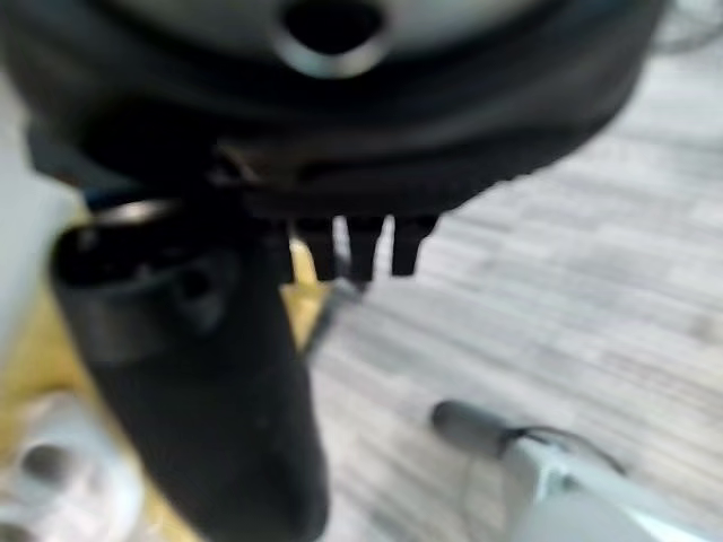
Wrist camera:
Point (305, 504): less than 30 millimetres from camera?
[a] Yes
[b] No
b
Estimate the distance from the camera to point (477, 35).
[a] 39 millimetres
[b] 21 millimetres
[c] 12 millimetres
a
Estimate the extra distance from the camera to point (134, 513) compared with point (428, 199).
[a] 271 millimetres
[b] 380 millimetres
[c] 194 millimetres
[d] 533 millimetres
a
Now find how far point (134, 513) is from point (562, 478).
[a] 696 millimetres
[b] 1256 millimetres
[c] 386 millimetres
[d] 2266 millimetres
c
Roughly how far is point (305, 504) from point (477, 35) in the actual scene?
[a] 114 millimetres
[b] 80 millimetres
b
What's the camera depth reading for point (208, 258)?
[a] 48 millimetres
[b] 23 millimetres
[c] 103 millimetres
a
Would you say point (149, 480) is behind point (562, 478), depth-wise, from the camera's view?
[a] No
[b] Yes
a
